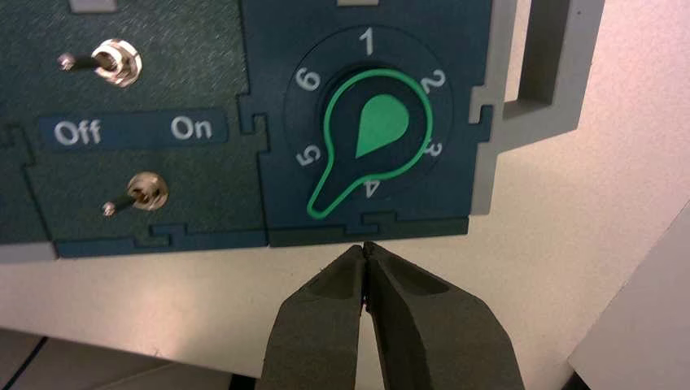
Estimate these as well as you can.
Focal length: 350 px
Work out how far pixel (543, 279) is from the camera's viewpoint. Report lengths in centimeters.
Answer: about 29.7cm
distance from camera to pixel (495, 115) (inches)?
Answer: about 6.0in
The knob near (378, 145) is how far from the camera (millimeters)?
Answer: about 132mm
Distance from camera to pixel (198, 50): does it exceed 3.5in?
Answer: yep
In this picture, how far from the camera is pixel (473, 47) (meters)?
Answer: about 0.141m
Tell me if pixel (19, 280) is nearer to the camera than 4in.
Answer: nope
